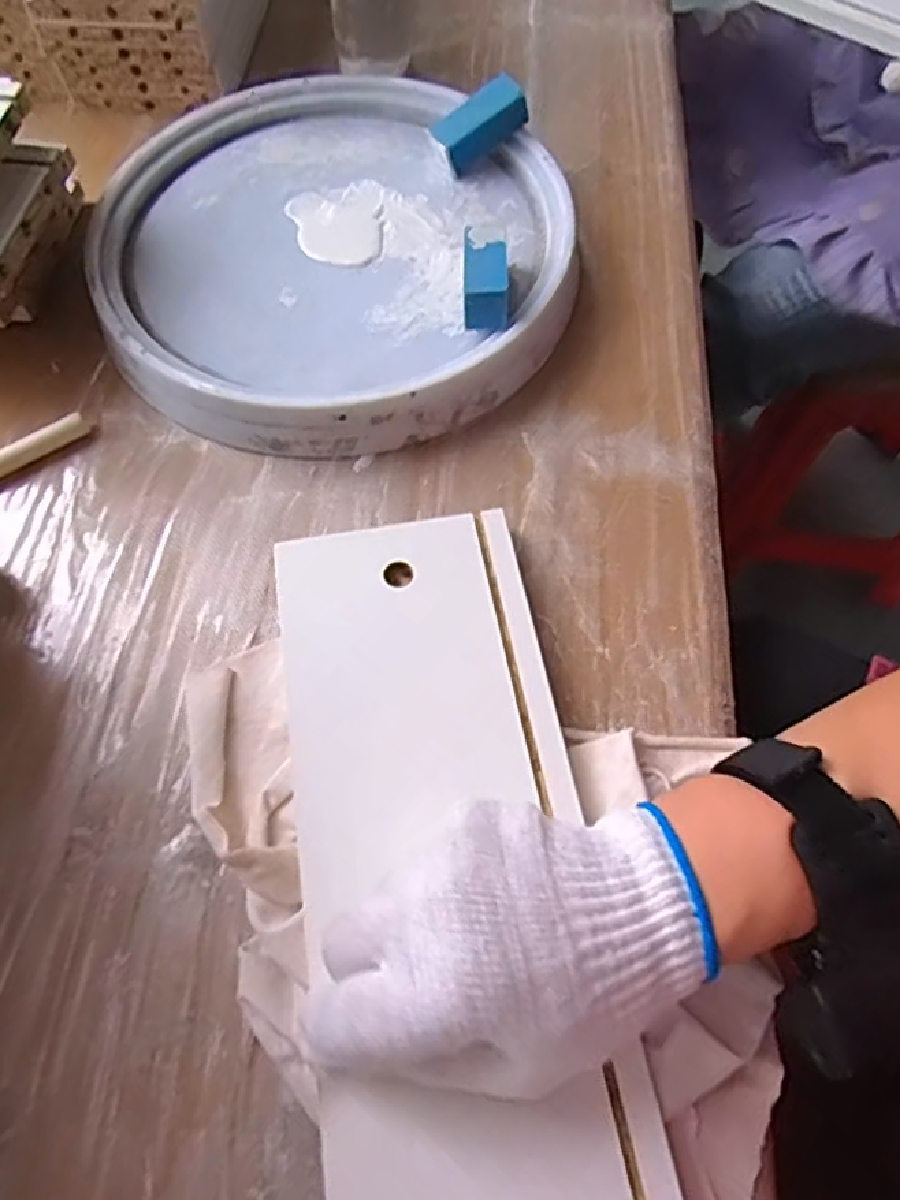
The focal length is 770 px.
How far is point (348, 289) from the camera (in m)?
0.447
